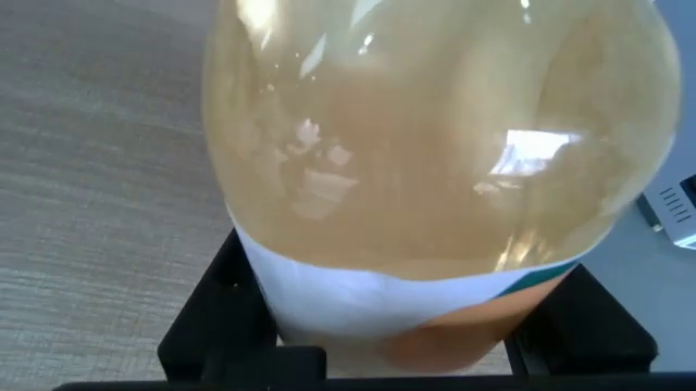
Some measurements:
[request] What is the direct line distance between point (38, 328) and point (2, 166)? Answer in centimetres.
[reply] Around 8.4 centimetres.
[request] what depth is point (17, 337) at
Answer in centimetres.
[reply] The depth is 13.9 centimetres.
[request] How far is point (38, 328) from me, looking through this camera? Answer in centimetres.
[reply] Roughly 14.3 centimetres from the viewpoint.
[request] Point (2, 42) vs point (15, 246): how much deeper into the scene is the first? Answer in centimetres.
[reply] That's about 4.2 centimetres.
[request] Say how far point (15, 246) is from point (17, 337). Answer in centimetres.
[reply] Straight line: 4.1 centimetres.
